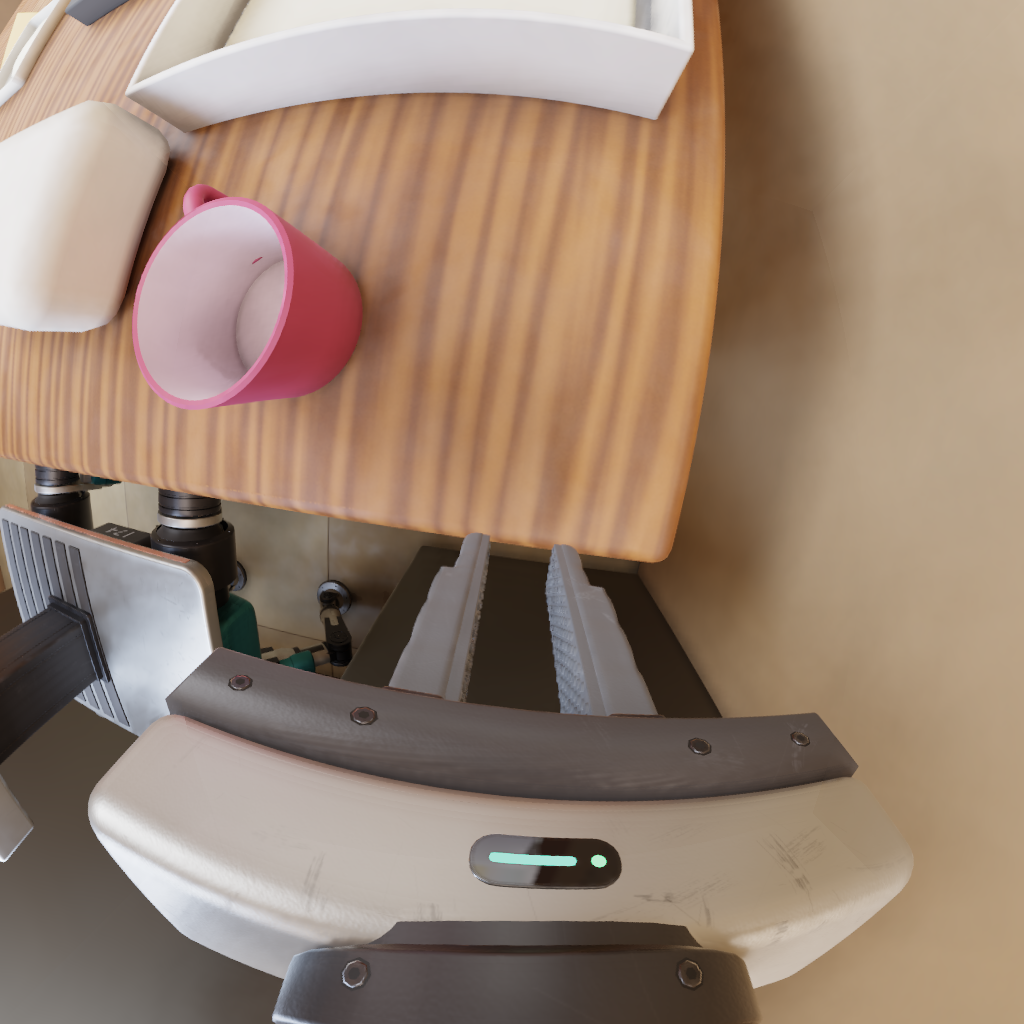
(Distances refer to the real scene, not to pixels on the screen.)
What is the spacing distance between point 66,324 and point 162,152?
0.446 feet

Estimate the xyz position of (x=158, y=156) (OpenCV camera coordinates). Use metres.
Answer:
(-0.242, -0.243, 0.163)

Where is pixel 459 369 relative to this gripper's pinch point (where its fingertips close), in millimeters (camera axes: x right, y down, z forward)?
(-32, -101, 26)

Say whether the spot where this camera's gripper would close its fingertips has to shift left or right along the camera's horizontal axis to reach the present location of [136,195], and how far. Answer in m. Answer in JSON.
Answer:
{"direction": "left", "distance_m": 0.254}

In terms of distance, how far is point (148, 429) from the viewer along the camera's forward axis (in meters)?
0.242

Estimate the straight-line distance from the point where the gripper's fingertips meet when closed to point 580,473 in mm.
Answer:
70

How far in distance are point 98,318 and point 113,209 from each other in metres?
0.077

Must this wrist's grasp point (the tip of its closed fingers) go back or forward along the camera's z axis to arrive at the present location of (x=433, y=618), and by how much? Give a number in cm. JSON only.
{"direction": "back", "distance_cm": 8.5}

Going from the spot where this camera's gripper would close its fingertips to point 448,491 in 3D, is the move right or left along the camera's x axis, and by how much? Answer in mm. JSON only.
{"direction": "left", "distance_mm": 39}

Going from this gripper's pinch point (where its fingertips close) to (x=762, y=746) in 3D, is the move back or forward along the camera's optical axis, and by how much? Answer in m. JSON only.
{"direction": "back", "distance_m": 0.141}

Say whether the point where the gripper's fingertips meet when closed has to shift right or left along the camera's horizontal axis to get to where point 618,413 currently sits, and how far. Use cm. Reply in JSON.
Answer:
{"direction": "right", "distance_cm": 5.6}

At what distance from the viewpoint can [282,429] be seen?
243mm

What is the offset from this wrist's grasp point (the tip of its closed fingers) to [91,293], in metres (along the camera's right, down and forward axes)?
(-0.276, -0.166, -0.036)

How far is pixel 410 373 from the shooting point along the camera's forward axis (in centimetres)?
23.4

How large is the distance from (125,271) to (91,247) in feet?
0.136

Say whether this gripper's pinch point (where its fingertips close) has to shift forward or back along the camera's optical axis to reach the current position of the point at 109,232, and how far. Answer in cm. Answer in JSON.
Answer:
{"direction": "back", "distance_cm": 4.6}

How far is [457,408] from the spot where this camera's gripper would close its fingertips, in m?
0.093

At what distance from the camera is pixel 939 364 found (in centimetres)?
24.6

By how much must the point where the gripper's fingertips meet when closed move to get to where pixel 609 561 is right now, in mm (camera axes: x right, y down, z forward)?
(241, 100, 883)

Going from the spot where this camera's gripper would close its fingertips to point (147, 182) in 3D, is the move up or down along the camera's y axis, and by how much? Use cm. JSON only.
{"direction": "up", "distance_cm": 24.7}
